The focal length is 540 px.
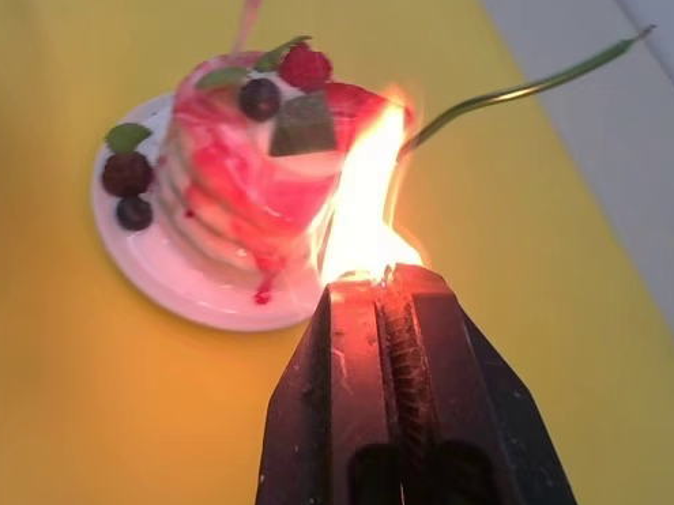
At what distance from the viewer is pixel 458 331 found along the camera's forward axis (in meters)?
0.073

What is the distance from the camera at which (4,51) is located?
22.8 centimetres

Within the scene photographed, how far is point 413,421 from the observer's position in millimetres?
66

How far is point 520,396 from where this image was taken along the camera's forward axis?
69 millimetres

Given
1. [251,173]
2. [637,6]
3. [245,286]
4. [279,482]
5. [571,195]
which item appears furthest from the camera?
[637,6]

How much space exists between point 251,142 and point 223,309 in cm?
7.0

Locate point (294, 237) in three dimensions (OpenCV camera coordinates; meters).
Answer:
(-0.015, -0.005, 0.188)

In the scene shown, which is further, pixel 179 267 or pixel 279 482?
pixel 179 267

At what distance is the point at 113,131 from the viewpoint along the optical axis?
223 mm

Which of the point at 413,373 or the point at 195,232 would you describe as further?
the point at 195,232

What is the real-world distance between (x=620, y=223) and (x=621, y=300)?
0.085 metres

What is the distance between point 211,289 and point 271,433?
5.88 inches

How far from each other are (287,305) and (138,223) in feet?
0.222

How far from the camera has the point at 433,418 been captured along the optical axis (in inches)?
2.47

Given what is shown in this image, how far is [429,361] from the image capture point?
0.068 metres

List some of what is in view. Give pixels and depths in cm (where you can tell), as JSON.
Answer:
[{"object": "white plate", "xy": [191, 296], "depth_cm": 20.6}, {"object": "cake", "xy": [252, 173], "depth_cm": 17.6}, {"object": "flame", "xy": [361, 206]}]

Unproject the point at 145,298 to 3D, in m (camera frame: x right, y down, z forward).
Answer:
(-0.076, 0.018, 0.211)

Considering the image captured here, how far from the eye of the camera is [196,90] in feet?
0.595
